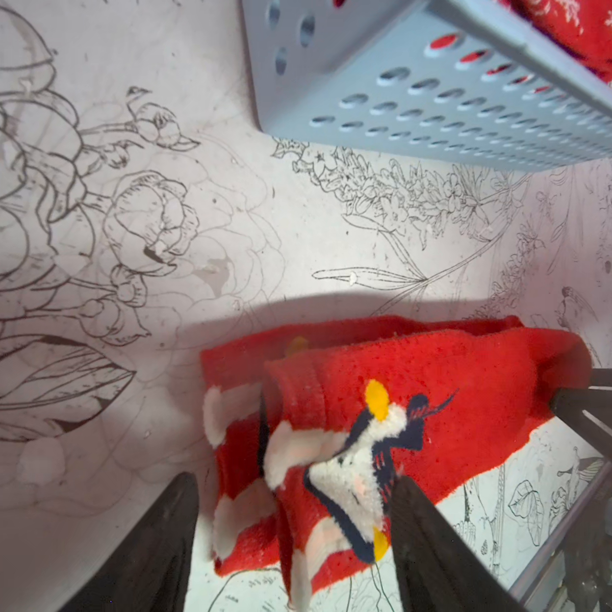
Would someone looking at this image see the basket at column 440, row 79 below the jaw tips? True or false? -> False.
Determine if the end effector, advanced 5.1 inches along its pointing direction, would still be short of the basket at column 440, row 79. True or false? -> False
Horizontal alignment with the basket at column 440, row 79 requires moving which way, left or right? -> Right, I think.
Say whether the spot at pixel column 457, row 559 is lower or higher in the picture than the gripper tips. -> The spot at pixel column 457, row 559 is lower in the picture.
